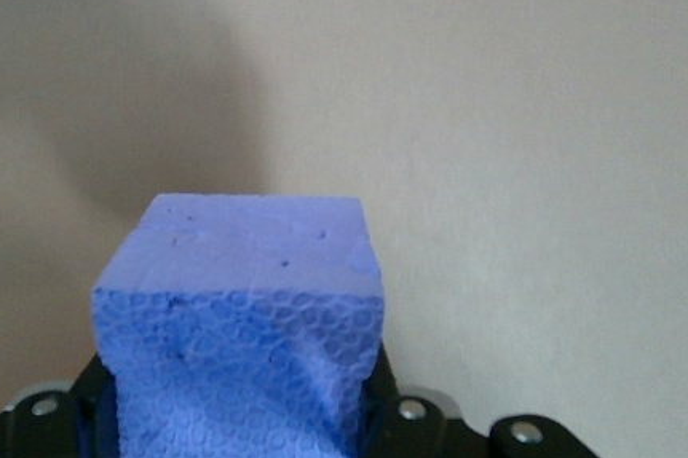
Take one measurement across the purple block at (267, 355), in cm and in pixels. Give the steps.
Real span ≈ 5.6 cm
Endpoints: (101, 355), (375, 355)
Span in the image = 375 - 101 = 274 px
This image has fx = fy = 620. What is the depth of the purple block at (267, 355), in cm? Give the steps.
Depth = focal length · real span / span in the image = 620 · 5.6 / 274 = 12.7 cm
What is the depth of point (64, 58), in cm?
24.7
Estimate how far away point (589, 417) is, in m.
0.29
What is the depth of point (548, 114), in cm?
25.8
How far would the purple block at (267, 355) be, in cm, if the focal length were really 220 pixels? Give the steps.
Depth = focal length · real span / span in the image = 220 · 5.6 / 274 = 4.5 cm
